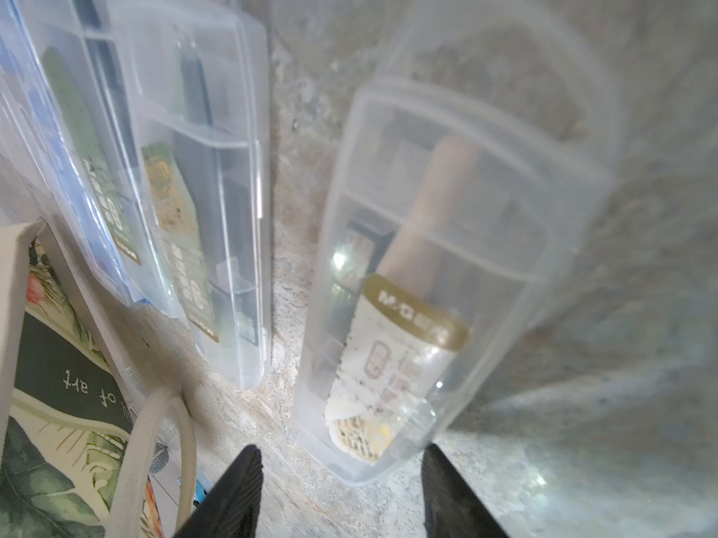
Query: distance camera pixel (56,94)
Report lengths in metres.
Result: 0.098 metres
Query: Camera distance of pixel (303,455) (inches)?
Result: 7.1 inches
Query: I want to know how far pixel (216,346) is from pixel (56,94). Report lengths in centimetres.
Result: 10.0 centimetres
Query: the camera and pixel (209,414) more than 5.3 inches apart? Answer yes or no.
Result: Yes
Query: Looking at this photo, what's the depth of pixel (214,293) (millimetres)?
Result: 104 millimetres
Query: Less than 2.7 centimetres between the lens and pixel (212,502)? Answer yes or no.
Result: No
